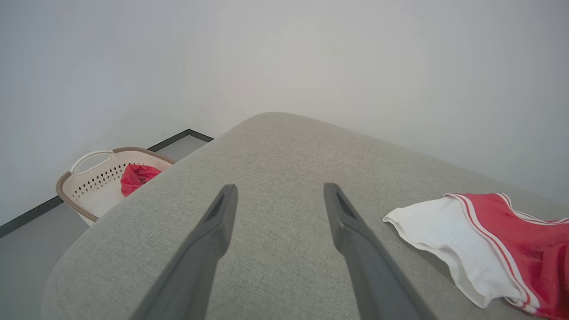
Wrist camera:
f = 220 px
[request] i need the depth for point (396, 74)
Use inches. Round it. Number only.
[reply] 23
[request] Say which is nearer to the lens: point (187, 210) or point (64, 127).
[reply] point (187, 210)
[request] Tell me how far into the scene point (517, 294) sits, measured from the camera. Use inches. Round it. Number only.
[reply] 8
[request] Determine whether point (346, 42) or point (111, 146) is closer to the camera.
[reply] point (346, 42)
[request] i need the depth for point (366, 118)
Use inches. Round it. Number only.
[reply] 27
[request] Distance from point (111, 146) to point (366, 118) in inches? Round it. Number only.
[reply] 34
